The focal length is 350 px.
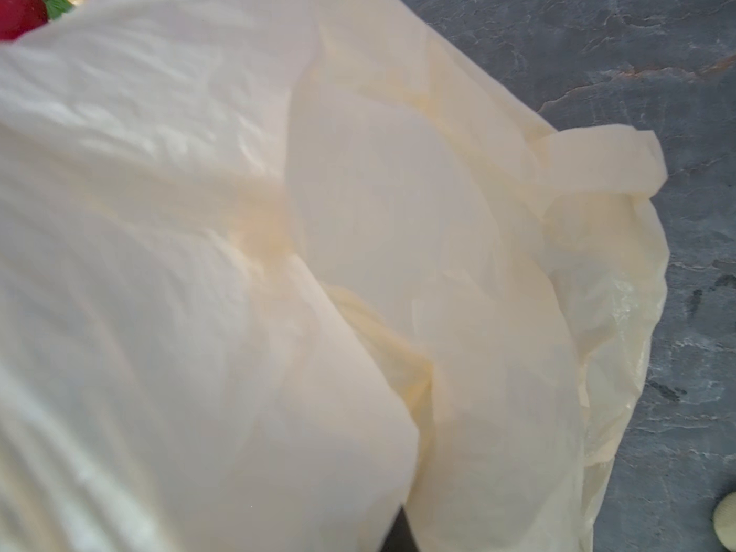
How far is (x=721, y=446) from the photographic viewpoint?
225mm

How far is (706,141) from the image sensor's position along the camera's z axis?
0.762 feet

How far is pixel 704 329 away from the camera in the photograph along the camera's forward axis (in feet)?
0.752

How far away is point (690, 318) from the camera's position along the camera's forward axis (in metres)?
0.231

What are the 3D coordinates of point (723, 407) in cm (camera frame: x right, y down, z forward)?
(21.6, 7.4, 22.6)

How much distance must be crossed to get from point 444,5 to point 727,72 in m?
0.199

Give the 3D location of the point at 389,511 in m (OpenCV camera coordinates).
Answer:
(0.004, 0.041, 0.070)

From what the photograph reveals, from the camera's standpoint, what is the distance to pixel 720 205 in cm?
22.9

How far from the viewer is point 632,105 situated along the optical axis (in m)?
0.244

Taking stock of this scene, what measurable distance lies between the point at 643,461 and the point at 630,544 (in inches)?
1.92

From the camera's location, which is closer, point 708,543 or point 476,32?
point 708,543

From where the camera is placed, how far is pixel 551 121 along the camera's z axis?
258 millimetres

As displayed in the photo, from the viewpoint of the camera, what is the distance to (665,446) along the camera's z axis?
0.233 m

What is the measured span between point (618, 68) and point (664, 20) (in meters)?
0.041

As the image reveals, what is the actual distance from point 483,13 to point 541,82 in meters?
0.073

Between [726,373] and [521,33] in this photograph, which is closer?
[726,373]

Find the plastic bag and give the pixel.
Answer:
[176, 277]
